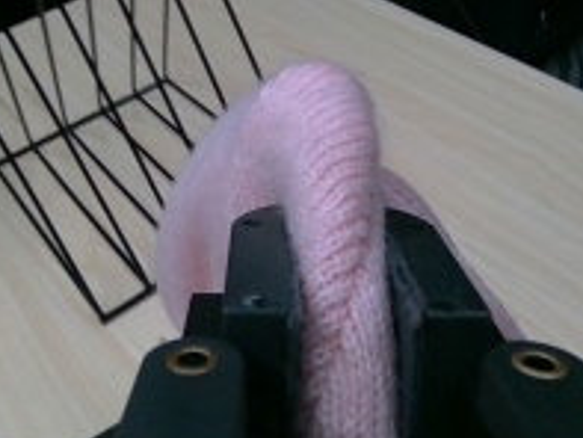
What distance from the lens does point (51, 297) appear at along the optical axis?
397mm

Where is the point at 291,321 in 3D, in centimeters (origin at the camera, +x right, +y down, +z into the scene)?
(0.0, 1.2, 7.6)

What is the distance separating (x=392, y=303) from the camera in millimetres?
89

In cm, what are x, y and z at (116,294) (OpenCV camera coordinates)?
(-10.8, 4.7, 39.4)

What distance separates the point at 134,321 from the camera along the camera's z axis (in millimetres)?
380

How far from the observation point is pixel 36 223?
1.437 ft

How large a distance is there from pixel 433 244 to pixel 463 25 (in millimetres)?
1679

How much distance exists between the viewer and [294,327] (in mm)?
79

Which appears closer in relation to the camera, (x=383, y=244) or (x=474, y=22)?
(x=383, y=244)

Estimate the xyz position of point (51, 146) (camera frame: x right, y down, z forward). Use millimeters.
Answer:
(-190, -57, 499)

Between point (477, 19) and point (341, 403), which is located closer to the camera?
point (341, 403)

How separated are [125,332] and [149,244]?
67 mm

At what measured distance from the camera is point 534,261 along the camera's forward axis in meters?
0.39

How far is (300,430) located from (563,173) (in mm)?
405

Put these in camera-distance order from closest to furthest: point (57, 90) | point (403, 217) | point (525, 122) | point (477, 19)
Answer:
point (403, 217), point (525, 122), point (57, 90), point (477, 19)

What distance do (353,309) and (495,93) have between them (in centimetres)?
45.6

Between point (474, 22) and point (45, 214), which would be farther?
point (474, 22)

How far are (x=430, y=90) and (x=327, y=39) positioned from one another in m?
0.12

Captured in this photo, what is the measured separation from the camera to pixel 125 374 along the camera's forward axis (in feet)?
1.17

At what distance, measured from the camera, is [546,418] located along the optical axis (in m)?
0.06

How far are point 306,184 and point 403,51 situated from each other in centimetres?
48.6

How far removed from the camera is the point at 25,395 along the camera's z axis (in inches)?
13.83

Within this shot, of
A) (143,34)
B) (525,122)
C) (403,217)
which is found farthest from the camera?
(143,34)
